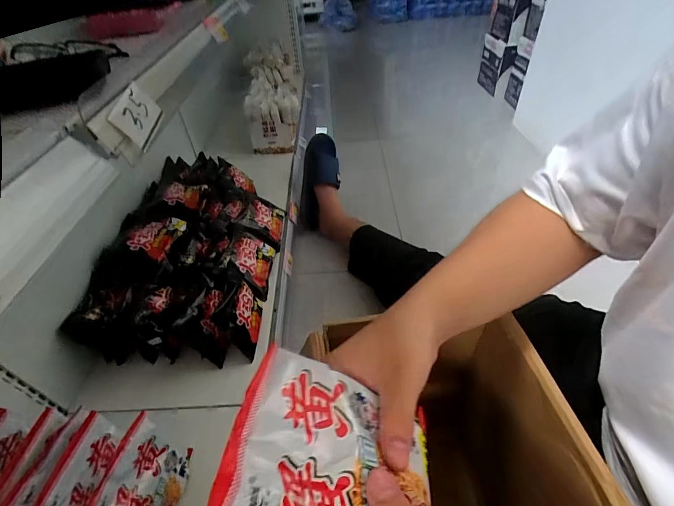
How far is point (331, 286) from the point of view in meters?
1.000

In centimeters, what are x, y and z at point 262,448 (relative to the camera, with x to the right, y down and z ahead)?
(-4.4, 11.7, 20.9)

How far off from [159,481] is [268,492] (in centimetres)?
38.9

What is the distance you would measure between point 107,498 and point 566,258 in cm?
59.7

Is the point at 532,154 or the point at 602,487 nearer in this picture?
the point at 602,487

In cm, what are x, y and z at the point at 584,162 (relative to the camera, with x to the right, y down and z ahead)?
(23.4, -8.6, 33.2)

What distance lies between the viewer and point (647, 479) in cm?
27.3

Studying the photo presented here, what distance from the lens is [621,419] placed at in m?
0.299

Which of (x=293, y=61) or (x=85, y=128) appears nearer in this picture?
(x=85, y=128)

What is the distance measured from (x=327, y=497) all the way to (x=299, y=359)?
0.091m

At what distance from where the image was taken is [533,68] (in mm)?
1499

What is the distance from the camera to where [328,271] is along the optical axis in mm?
1004

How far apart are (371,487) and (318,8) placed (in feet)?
7.536

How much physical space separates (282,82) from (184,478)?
50.46 inches

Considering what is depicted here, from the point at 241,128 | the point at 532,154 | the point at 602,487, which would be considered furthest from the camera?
the point at 532,154

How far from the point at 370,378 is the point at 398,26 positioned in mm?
2682

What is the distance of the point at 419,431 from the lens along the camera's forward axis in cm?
26.2

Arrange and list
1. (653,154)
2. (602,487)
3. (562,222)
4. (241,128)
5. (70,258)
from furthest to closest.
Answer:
1. (241,128)
2. (70,258)
3. (562,222)
4. (602,487)
5. (653,154)

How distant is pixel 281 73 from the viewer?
1.305 metres

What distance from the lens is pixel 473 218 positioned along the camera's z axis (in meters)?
1.775

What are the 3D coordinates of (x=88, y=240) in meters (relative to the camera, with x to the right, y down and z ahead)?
(-0.456, -0.022, 0.644)

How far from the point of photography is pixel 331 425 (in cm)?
22.9

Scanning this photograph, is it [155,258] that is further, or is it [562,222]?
[155,258]
